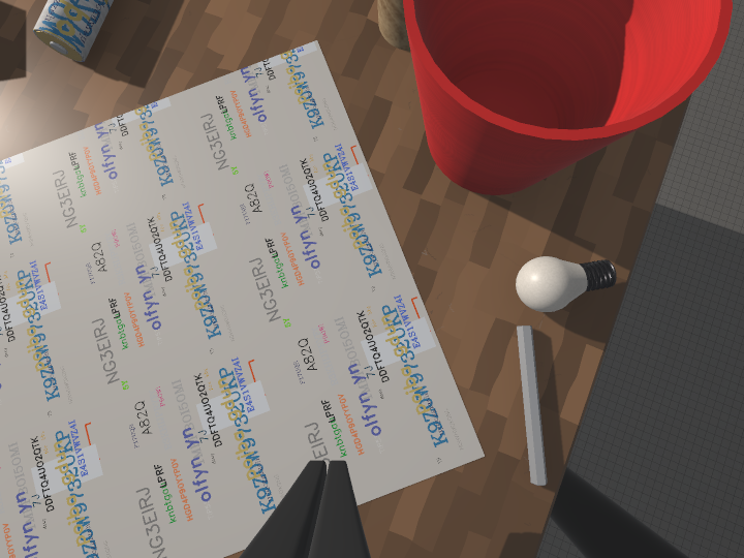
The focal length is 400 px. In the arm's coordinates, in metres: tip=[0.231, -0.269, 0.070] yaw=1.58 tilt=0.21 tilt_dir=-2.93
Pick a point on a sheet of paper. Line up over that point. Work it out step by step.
Sheet of paper: at (207, 323)
Going straight down, the gripper lands at: (342, 449)
Error right in the picture ~ -0.063 m
Error up in the picture ~ 0.054 m
Picture right, in the arm's axes = (cos(yaw), sin(yaw)) = (cos(1.58), sin(1.58)) = (-0.009, 1.000)
Picture up, in the arm's axes = (-sin(yaw), cos(yaw)) = (-1.000, -0.009)
Move = error right * picture right + error up * picture up = -0.063 * (-0.009, 1.000) + 0.054 * (-1.000, -0.009) = (-0.053, -0.063) m
Target = tip + move = (0.231, -0.269) + (-0.053, -0.063) = (0.178, -0.332) m
Length of the move = sqrt((-0.053)**2 + (-0.063)**2) = 0.082 m
Lined up already (within 0.02 m)? 0.082 >= 0.02, so no
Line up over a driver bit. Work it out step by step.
Driver bit: at (531, 405)
Going straight down, the gripper lands at: (342, 449)
Error right in the picture ~ 0.078 m
Error up in the picture ~ 0.020 m
Picture right, in the arm's axes = (cos(yaw), sin(yaw)) = (cos(1.58), sin(1.58)) = (-0.009, 1.000)
Picture up, in the arm's axes = (-sin(yaw), cos(yaw)) = (-1.000, -0.009)
Move = error right * picture right + error up * picture up = 0.078 * (-0.009, 1.000) + 0.020 * (-1.000, -0.009) = (-0.021, 0.078) m
Target = tip + move = (0.231, -0.269) + (-0.021, 0.078) = (0.210, -0.191) m
Length of the move = sqrt((-0.021)**2 + 0.078**2) = 0.081 m
Lined up already (within 0.02 m)? 0.081 >= 0.02, so no
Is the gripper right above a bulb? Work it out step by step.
Bulb: at (560, 281)
Going straight down, the gripper lands at: (342, 449)
Error right in the picture ~ 0.087 m
Error up in the picture ~ 0.069 m
Picture right, in the arm's axes = (cos(yaw), sin(yaw)) = (cos(1.58), sin(1.58)) = (-0.009, 1.000)
Picture up, in the arm's axes = (-sin(yaw), cos(yaw)) = (-1.000, -0.009)
Move = error right * picture right + error up * picture up = 0.087 * (-0.009, 1.000) + 0.069 * (-1.000, -0.009) = (-0.070, 0.086) m
Target = tip + move = (0.231, -0.269) + (-0.070, 0.086) = (0.161, -0.183) m
Length of the move = sqrt((-0.070)**2 + 0.086**2) = 0.111 m
Lined up (within 0.02 m)? 0.111 >= 0.02, so no
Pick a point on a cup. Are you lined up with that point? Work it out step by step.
Cup: at (551, 79)
Going straight down, the gripper lands at: (342, 449)
Error right in the picture ~ 0.093 m
Error up in the picture ~ 0.161 m
Picture right, in the arm's axes = (cos(yaw), sin(yaw)) = (cos(1.58), sin(1.58)) = (-0.009, 1.000)
Picture up, in the arm's axes = (-sin(yaw), cos(yaw)) = (-1.000, -0.009)
Move = error right * picture right + error up * picture up = 0.093 * (-0.009, 1.000) + 0.161 * (-1.000, -0.009) = (-0.162, 0.092) m
Target = tip + move = (0.231, -0.269) + (-0.162, 0.092) = (0.069, -0.177) m
Length of the move = sqrt((-0.162)**2 + 0.092**2) = 0.186 m
Lined up (within 0.02 m)? 0.186 >= 0.02, so no
